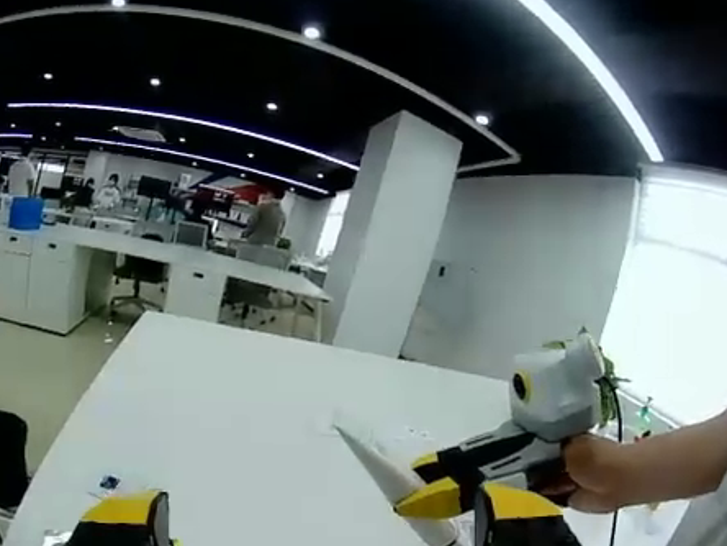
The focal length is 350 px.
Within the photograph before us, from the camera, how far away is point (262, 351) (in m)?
0.942

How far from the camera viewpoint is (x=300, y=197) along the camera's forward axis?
219.46 inches

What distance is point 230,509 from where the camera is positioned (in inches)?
12.91

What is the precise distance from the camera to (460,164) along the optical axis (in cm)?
373.3

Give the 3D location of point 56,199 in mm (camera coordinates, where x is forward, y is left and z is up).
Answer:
(3965, 4924, 1538)

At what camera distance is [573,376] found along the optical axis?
221 millimetres

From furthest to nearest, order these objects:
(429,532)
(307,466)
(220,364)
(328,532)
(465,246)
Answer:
1. (465,246)
2. (220,364)
3. (307,466)
4. (328,532)
5. (429,532)

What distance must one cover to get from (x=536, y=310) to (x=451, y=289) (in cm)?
113.6

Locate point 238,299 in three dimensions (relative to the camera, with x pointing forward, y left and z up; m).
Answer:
(3.163, 1.197, -0.233)

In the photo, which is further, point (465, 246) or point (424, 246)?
point (465, 246)

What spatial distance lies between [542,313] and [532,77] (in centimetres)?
185.3

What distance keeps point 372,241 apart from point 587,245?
181.3cm

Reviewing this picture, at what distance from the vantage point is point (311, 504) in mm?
391

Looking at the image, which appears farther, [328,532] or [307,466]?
[307,466]

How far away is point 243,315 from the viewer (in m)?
3.292

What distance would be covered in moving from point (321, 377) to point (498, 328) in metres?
2.504

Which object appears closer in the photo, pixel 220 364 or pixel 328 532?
pixel 328 532

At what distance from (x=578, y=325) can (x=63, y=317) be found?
12.570ft

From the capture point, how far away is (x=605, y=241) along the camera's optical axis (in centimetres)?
225.9

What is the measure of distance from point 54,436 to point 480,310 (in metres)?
3.415

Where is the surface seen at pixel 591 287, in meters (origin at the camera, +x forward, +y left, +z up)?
(2.275, -1.787, -0.026)

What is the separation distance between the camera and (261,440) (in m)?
0.508

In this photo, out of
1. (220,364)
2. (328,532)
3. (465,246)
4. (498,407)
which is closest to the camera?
(328,532)
